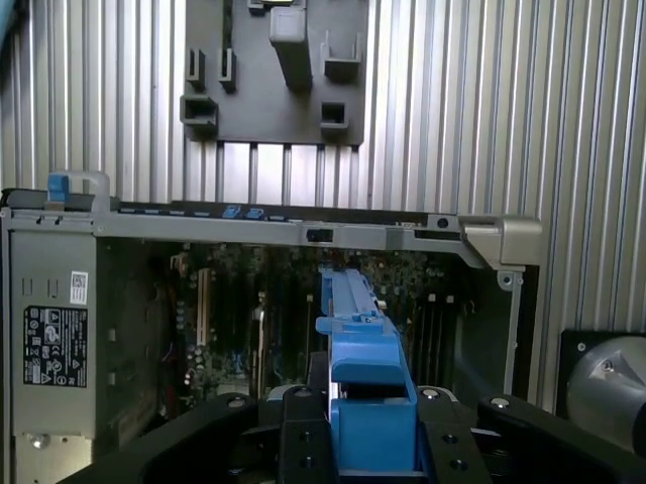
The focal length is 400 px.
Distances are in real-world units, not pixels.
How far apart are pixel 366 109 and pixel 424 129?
0.232 ft

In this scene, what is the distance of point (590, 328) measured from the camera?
0.483 m

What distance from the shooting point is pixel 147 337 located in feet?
1.350

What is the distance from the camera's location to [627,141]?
467 millimetres

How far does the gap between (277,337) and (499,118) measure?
0.362 meters

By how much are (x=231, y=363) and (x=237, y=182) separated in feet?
0.696

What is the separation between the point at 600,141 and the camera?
1.531ft

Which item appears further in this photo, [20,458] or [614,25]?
[614,25]

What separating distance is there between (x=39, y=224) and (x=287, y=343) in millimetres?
270

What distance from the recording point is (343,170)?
464 mm

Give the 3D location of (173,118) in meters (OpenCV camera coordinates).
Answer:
(-0.173, -0.150, 0.461)

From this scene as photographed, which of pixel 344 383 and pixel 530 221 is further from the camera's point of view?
pixel 530 221

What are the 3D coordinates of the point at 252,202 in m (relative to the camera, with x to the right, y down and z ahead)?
(-0.081, -0.053, 0.467)

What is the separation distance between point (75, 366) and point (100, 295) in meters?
0.060

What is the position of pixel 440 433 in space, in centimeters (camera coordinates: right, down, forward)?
(2.8, 4.4, 9.5)

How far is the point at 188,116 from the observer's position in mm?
429

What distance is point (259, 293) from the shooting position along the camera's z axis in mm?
456

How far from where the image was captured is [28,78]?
1.507ft

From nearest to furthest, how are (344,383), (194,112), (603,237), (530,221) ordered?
(344,383) < (530,221) < (194,112) < (603,237)

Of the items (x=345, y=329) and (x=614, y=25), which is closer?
(x=345, y=329)

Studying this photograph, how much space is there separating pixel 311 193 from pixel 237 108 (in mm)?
128

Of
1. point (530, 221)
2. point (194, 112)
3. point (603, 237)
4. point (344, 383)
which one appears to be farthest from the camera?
point (603, 237)

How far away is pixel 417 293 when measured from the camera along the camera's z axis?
0.457m
